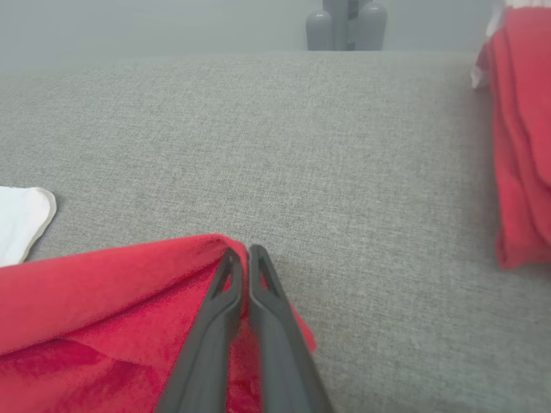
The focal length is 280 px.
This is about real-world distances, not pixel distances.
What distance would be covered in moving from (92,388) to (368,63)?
0.241 meters

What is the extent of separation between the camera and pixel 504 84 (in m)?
0.127

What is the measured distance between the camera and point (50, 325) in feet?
0.326

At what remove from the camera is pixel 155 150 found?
0.182 m

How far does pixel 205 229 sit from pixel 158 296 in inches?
1.66

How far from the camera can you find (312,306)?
0.118 metres

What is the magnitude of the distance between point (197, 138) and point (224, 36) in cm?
41.0

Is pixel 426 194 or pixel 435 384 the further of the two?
pixel 426 194

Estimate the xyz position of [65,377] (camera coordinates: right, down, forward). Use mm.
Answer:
(-84, 69, 98)

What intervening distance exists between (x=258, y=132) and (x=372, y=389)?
14.2cm

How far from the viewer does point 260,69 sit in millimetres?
218

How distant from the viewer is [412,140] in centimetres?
15.7

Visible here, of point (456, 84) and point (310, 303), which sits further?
point (456, 84)

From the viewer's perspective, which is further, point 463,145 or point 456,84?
point 456,84

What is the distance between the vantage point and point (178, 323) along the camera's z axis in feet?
0.346

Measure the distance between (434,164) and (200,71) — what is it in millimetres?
183

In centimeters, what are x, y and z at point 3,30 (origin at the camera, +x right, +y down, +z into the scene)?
(-62.1, -41.0, 58.1)

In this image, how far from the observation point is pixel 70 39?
573 mm

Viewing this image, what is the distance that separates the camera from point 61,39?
0.581m

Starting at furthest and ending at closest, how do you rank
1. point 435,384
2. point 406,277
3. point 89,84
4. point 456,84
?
point 89,84
point 456,84
point 406,277
point 435,384

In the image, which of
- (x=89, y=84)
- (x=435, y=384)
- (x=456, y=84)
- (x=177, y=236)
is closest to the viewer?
(x=435, y=384)

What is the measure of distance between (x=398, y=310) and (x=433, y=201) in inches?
2.11

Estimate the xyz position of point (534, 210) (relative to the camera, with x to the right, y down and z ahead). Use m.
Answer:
(0.079, 0.001, 0.094)
